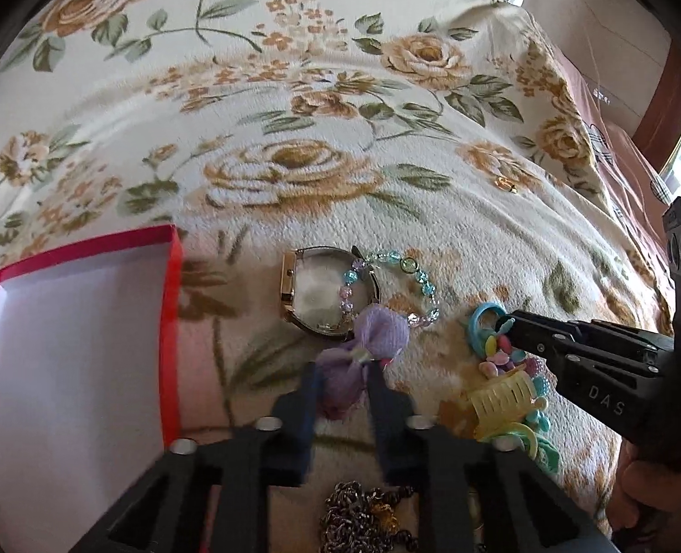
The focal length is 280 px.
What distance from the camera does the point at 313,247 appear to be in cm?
17.9

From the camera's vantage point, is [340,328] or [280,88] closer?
[340,328]

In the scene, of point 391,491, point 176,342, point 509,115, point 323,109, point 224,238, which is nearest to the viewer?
point 391,491

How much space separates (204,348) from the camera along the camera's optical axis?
135 millimetres

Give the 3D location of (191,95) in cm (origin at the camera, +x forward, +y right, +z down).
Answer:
(30.0, -20.9, -26.2)

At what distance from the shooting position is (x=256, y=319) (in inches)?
5.84

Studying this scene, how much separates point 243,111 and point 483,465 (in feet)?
1.244

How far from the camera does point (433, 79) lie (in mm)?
436

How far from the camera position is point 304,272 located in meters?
0.169

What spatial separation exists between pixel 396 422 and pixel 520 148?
22.37 inches

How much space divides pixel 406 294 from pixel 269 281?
0.082 m

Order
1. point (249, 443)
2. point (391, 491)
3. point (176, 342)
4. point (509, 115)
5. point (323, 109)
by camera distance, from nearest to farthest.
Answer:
point (249, 443) < point (391, 491) < point (176, 342) < point (323, 109) < point (509, 115)

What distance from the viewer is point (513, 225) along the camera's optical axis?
0.228 metres

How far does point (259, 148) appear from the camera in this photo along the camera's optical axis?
0.242 m

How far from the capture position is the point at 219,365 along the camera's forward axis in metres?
0.131

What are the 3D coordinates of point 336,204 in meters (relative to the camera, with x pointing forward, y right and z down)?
(0.207, -0.003, -0.053)

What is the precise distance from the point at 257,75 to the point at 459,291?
0.408 metres

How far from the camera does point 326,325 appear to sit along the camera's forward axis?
0.494 feet

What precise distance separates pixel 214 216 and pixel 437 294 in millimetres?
162

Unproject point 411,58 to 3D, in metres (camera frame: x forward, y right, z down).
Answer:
(0.403, 0.130, -0.413)

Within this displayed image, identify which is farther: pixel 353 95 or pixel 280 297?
pixel 353 95

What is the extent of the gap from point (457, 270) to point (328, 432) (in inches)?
5.28
